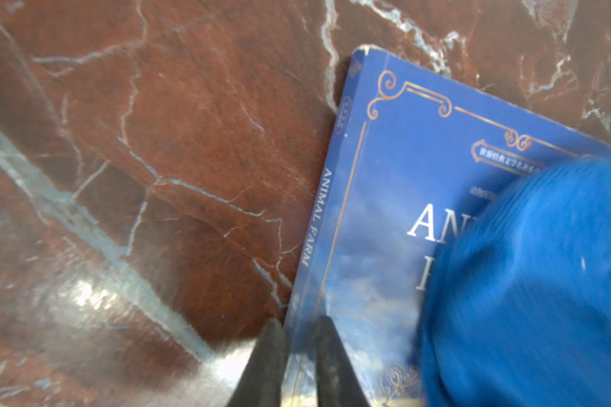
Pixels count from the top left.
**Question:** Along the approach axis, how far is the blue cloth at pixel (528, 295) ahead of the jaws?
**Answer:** 1.7 centimeters or so.

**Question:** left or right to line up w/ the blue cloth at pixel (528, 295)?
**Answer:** right

